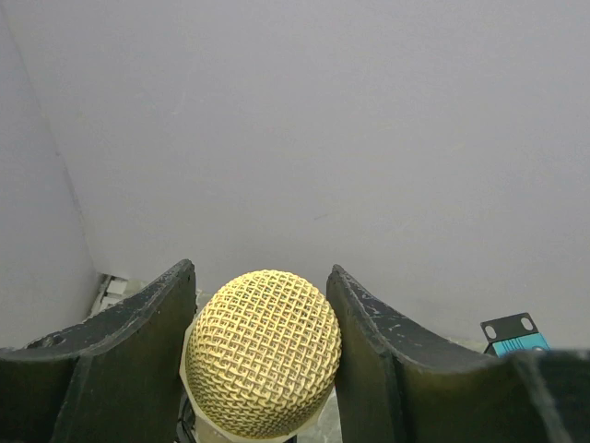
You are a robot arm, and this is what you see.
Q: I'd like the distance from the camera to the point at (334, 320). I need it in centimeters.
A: It's roughly 12.1cm from the lens.
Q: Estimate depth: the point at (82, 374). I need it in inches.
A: It's about 2.4in away.
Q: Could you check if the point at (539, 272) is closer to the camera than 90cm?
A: Yes
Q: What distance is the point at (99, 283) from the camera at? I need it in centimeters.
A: Close to 63.1cm.
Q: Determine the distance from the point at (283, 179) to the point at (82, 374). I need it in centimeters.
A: Roughly 40.1cm.
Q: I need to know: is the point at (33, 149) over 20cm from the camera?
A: Yes
